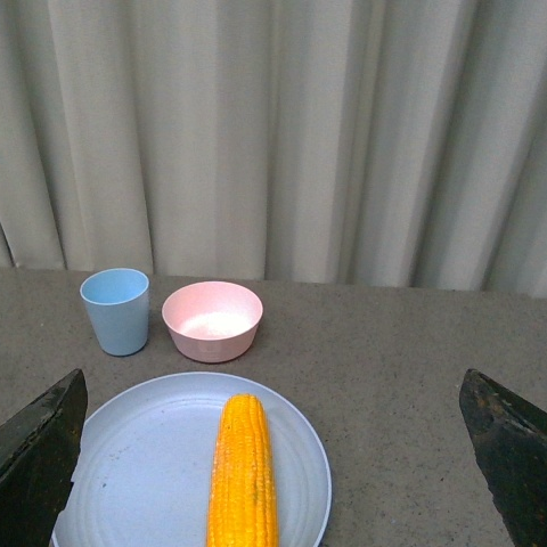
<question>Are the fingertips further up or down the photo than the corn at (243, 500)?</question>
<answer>up</answer>
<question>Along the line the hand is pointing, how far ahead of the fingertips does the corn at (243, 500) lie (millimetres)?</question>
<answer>125 millimetres</answer>
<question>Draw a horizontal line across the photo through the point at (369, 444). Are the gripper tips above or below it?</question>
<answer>above</answer>
